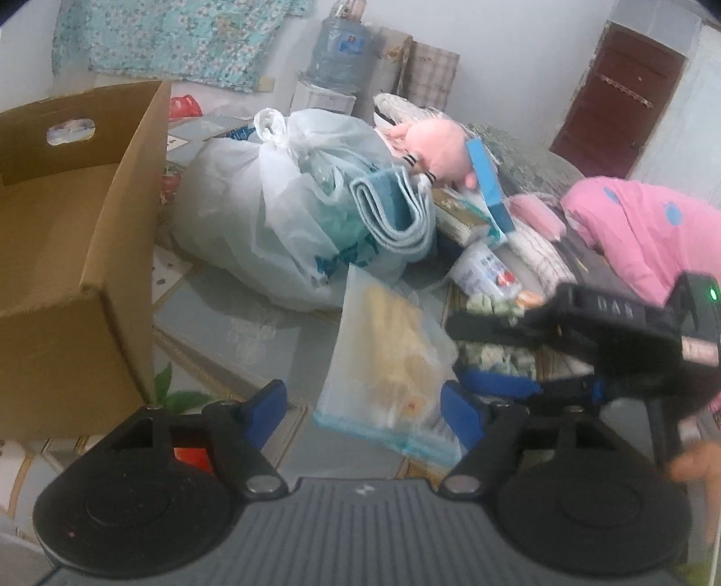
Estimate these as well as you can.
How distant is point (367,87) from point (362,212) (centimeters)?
around 161.8 centimeters
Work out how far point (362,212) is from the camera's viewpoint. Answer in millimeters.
around 226 millimeters
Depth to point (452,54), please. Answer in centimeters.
around 135.9 centimeters
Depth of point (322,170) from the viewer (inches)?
around 9.2 inches
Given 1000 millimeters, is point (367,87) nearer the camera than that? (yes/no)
no
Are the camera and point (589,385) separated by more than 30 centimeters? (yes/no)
no
